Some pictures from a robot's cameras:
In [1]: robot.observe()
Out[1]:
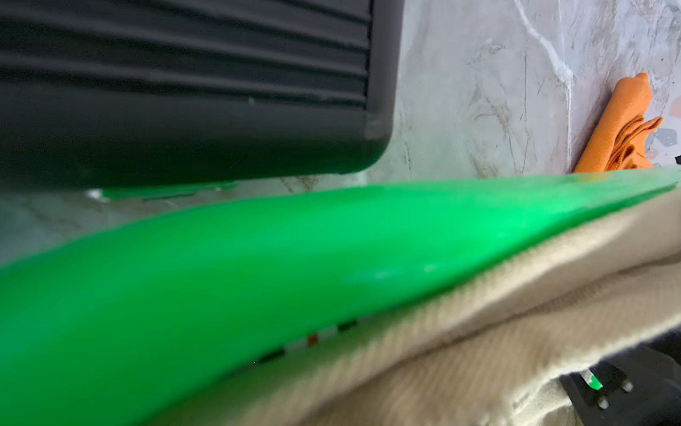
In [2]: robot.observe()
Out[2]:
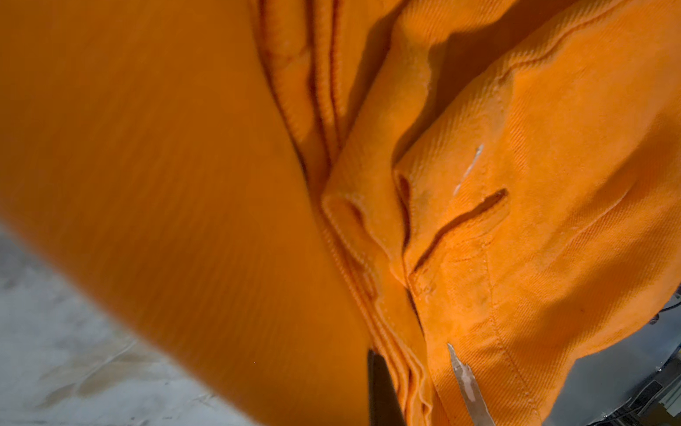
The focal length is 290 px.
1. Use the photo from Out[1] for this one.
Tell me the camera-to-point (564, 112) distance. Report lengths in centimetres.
25.0
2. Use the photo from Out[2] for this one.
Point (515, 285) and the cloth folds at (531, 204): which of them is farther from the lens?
point (515, 285)
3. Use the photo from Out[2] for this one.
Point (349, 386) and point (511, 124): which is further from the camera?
point (511, 124)
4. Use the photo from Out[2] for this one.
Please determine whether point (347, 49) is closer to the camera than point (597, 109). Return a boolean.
true
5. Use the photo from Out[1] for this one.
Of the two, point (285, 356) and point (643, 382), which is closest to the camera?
point (285, 356)
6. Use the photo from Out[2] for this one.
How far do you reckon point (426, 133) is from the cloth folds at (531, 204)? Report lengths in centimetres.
8.5
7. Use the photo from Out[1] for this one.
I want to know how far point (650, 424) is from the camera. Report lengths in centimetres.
15.3
